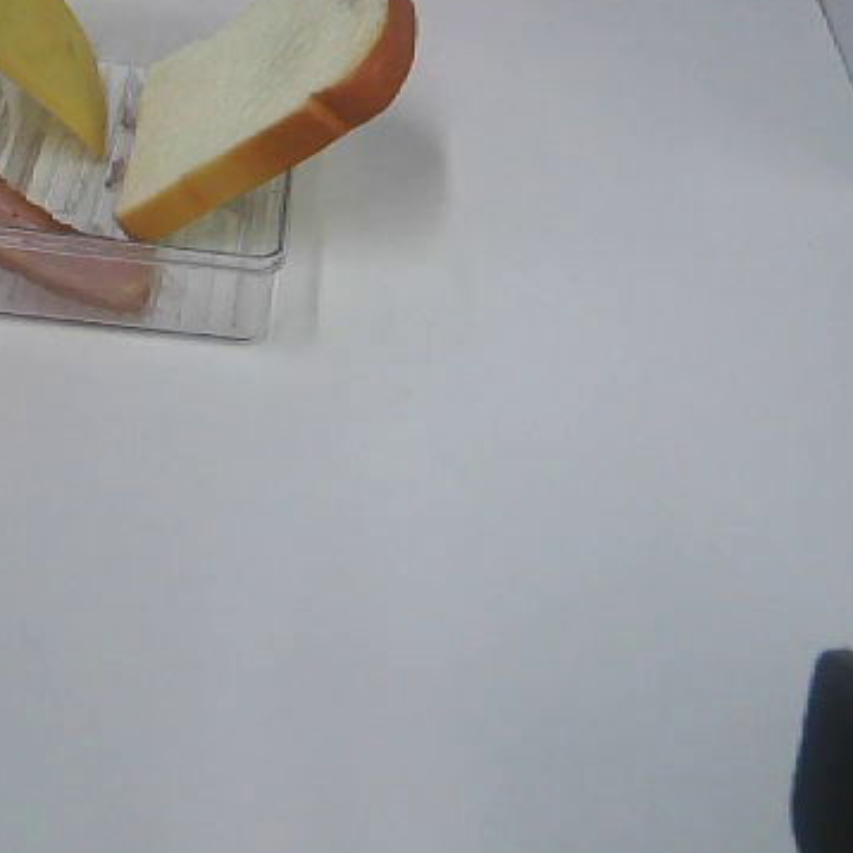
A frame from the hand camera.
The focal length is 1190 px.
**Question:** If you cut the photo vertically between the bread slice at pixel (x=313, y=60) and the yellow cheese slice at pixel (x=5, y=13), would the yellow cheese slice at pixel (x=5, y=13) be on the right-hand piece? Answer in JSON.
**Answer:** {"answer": "no"}

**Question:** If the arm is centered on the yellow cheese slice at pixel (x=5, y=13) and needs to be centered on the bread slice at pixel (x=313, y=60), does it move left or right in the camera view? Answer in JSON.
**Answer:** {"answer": "right"}

